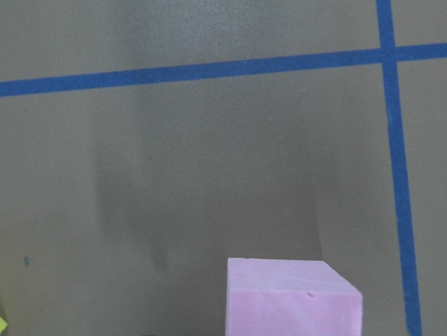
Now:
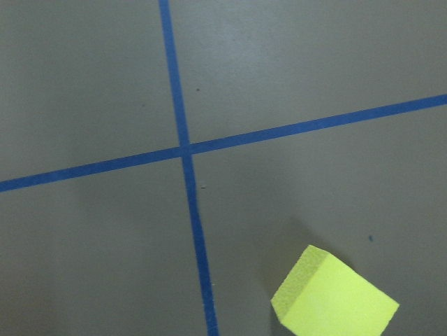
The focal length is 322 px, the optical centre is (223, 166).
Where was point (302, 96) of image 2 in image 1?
out of view
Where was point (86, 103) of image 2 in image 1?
out of view
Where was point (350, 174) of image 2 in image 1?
[28, 170]
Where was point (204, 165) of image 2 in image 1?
out of view
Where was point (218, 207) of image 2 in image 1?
out of view
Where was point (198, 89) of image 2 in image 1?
out of view
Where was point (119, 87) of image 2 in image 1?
out of view
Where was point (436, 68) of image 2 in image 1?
[179, 30]
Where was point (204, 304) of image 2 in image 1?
out of view
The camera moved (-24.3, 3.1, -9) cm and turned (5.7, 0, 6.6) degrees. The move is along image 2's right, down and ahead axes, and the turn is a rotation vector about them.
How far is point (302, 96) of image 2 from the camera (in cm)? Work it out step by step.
Same point in image 1: out of view, so can't triangulate
Depth by eye ≈ 30.7 cm
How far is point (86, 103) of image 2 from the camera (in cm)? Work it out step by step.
Same point in image 1: out of view, so can't triangulate
Depth by eye ≈ 30.8 cm
